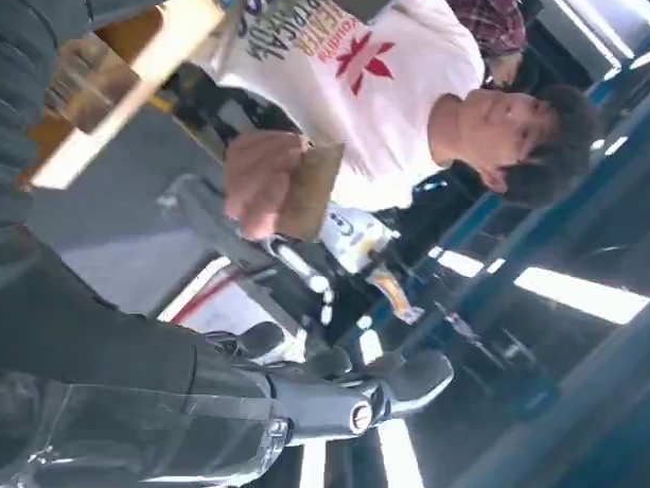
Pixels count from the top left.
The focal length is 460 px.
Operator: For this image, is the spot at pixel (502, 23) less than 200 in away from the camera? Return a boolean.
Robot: True
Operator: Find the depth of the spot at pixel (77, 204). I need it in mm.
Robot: The depth is 2597 mm.
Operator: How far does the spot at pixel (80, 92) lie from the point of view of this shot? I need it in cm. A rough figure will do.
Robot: Maybe 31 cm.
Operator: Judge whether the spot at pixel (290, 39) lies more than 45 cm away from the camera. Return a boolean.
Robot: True
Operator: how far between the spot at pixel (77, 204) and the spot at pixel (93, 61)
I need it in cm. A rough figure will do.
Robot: About 261 cm, straight-line.
